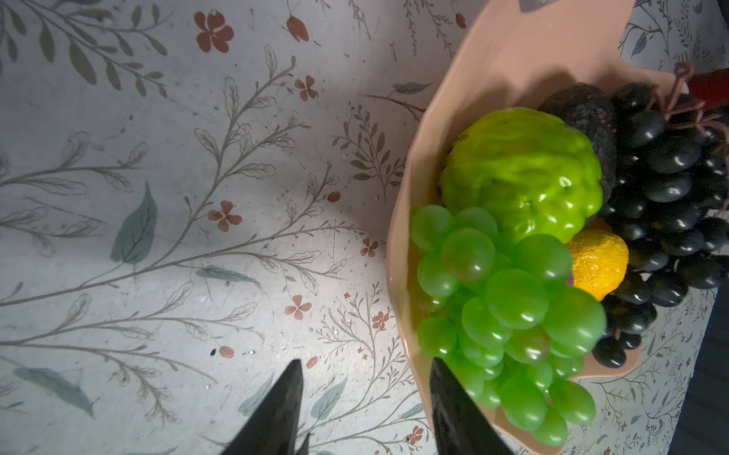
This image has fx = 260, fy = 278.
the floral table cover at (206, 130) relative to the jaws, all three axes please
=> 2.9 in to the left, then 2.8 in up, then 2.6 in forward
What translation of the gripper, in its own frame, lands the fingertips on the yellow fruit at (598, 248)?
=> 6.1 in to the right, then 0.0 in up, then 3.2 in forward
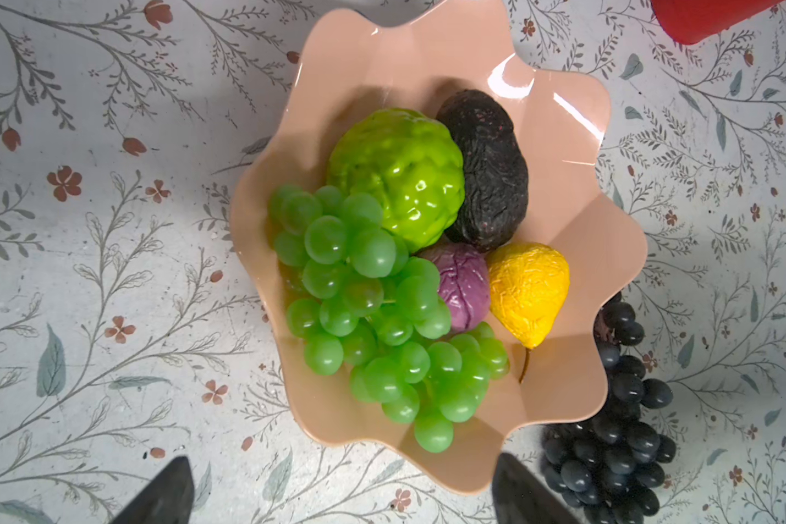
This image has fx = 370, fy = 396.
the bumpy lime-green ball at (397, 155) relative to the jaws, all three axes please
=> 1.1 in to the right, then 2.0 in up, then 4.6 in forward
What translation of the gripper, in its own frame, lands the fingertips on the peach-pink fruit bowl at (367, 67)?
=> 0.7 in to the right, then 3.4 in up, then 6.5 in forward
